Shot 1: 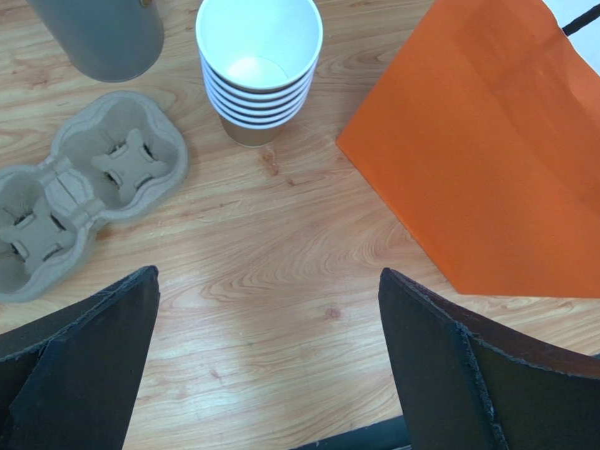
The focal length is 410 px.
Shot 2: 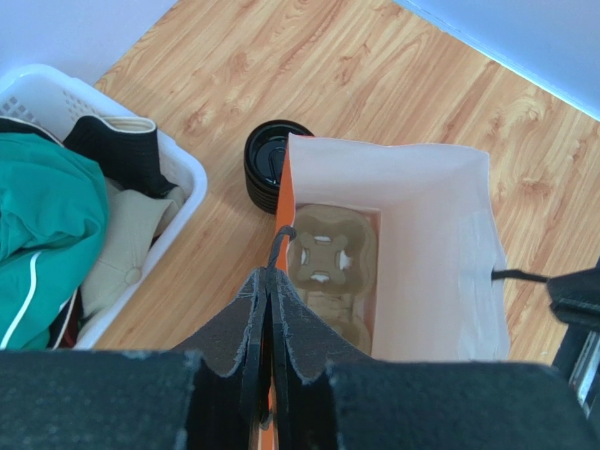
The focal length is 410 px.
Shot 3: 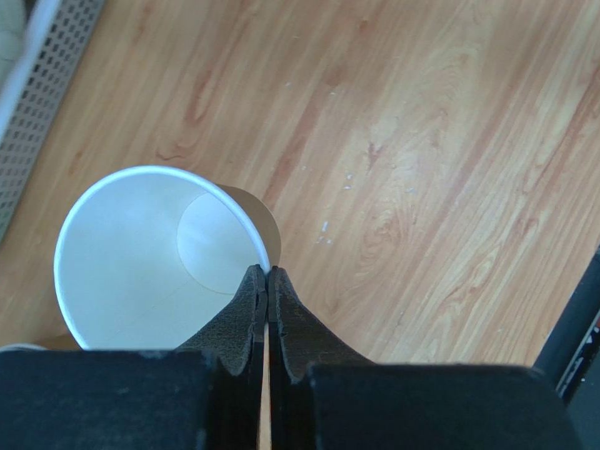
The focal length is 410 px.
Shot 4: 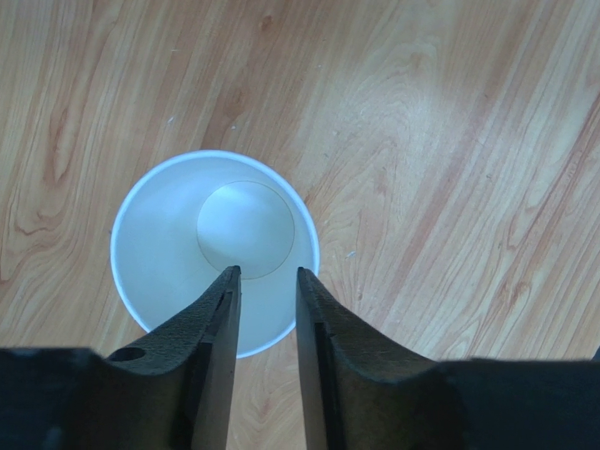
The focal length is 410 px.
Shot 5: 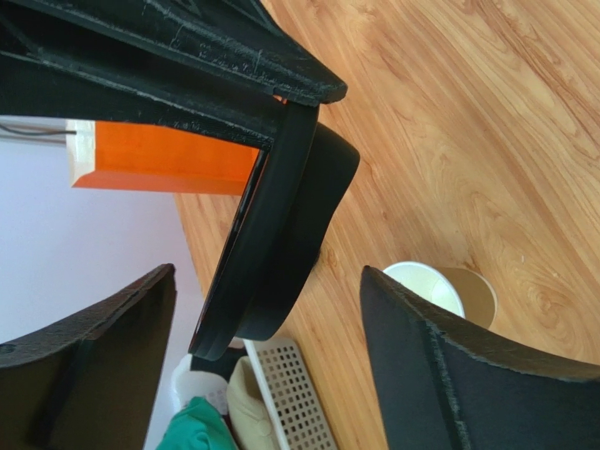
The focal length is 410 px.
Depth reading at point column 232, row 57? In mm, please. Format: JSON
{"result_mm": 92}
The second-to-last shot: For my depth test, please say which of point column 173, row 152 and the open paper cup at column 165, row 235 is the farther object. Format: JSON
{"result": "point column 173, row 152"}
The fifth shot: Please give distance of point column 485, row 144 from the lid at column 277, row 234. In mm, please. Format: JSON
{"result_mm": 349}
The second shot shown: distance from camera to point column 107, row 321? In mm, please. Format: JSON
{"result_mm": 365}
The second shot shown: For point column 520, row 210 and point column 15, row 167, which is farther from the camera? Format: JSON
{"result": "point column 520, row 210"}
